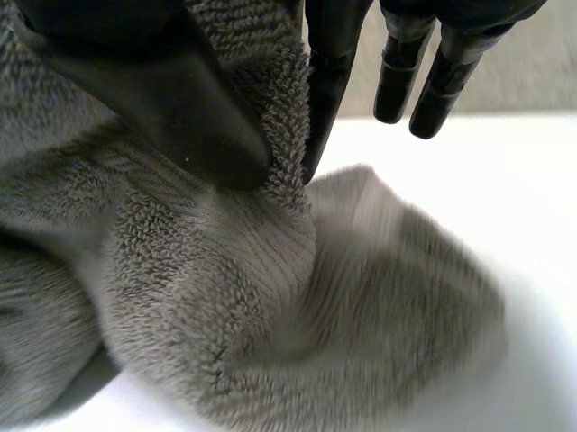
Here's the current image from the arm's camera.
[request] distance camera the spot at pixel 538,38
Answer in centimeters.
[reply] About 50.8 cm.
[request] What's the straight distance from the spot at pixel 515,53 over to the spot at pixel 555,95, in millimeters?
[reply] About 87 mm.
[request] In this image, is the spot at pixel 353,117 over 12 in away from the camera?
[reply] Yes
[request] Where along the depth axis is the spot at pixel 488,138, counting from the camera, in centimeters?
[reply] It's 48.4 cm away.
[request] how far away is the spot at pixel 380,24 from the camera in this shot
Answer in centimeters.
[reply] Looks like 62.1 cm.
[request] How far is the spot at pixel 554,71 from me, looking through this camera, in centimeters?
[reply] 51.3 cm.
